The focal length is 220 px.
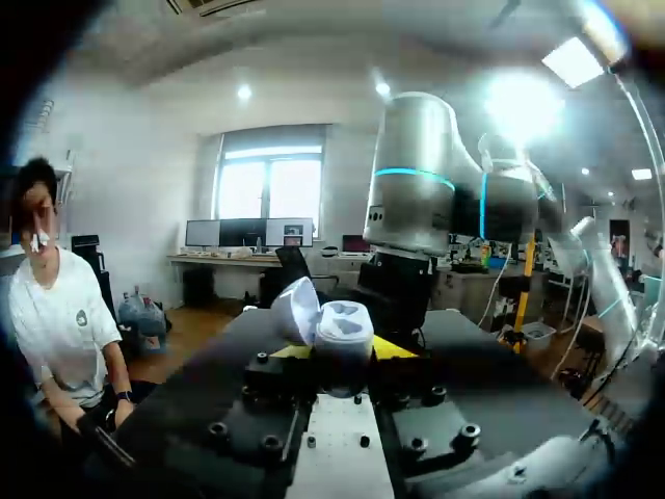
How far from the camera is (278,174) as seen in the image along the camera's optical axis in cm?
282.8

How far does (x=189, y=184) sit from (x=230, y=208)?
74.9cm

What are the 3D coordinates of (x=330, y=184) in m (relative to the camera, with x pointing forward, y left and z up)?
(2.786, 0.150, 0.921)

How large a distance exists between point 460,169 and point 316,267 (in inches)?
95.70

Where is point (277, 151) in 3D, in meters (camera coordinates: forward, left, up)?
(2.771, 0.914, 1.465)

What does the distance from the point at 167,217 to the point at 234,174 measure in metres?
1.201

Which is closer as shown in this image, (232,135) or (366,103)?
(366,103)

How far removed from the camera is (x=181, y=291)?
2.382 m

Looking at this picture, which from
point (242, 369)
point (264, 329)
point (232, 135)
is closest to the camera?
point (242, 369)

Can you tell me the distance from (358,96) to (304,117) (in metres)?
0.811

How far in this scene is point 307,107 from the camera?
2.238 meters

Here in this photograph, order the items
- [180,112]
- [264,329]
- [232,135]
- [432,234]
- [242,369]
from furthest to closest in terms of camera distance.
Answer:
[232,135] → [180,112] → [264,329] → [242,369] → [432,234]

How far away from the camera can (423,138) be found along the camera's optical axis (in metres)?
0.184

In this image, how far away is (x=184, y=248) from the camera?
242.4cm

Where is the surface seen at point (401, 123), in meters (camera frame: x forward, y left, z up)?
(0.193, -0.062, 0.137)

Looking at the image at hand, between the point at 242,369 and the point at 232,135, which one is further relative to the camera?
the point at 232,135

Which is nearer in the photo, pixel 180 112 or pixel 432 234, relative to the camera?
pixel 432 234

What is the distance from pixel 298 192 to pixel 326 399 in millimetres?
2846

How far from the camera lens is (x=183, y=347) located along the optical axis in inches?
55.91

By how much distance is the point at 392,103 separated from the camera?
0.204 m

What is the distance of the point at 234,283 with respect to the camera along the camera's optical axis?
9.208 ft

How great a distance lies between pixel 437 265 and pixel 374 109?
6.673ft

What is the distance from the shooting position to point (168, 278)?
7.006 feet
